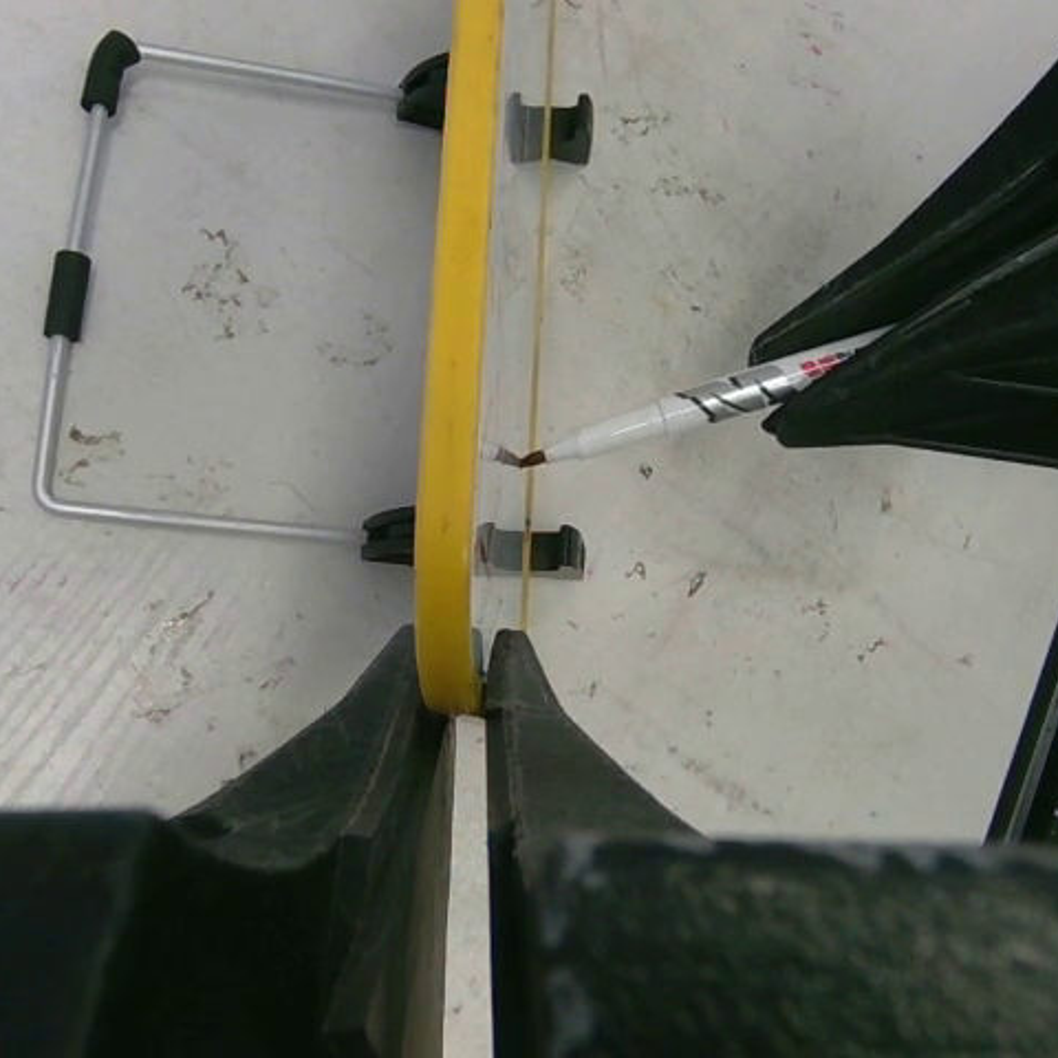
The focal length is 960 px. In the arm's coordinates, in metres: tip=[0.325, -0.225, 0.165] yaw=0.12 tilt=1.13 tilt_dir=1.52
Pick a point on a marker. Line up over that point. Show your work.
Marker: at (761, 386)
Where the gripper would land: (311, 698)
Error right in the picture ≈ 0.081 m
Error up in the picture ≈ 0.068 m
Picture right, in the arm's axes = (cos(yaw), sin(yaw)) = (cos(0.12), sin(0.12)) = (0.993, 0.120)
Picture up, in the arm's axes = (-sin(yaw), cos(yaw)) = (-0.120, 0.993)
Move = error right * picture right + error up * picture up = 0.081 * (0.993, 0.120) + 0.068 * (-0.120, 0.993) = (0.072, 0.077) m
Goal = tip + move = (0.325, -0.225) + (0.072, 0.077) = (0.397, -0.148) m
Length of the move = sqrt(0.072^2 + 0.077^2) = 0.105 m
Lined up to begin with (within 0.02 m)? 0.105 >= 0.02, so no
